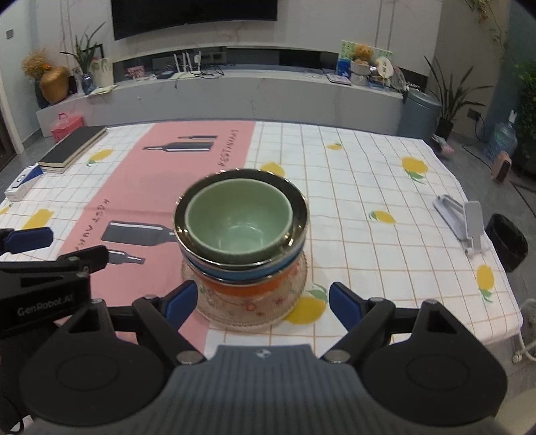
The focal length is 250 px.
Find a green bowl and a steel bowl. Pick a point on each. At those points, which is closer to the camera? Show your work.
Green bowl: at (237, 221), depth: about 27.5 cm
Steel bowl: at (254, 271), depth: about 20.5 cm
Compare the depths: 20.5 < 27.5
Answer: steel bowl
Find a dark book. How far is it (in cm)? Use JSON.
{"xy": [71, 147], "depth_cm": 54.3}
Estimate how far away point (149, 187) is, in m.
0.448
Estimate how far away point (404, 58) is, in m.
1.357
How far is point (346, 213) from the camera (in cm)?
41.2
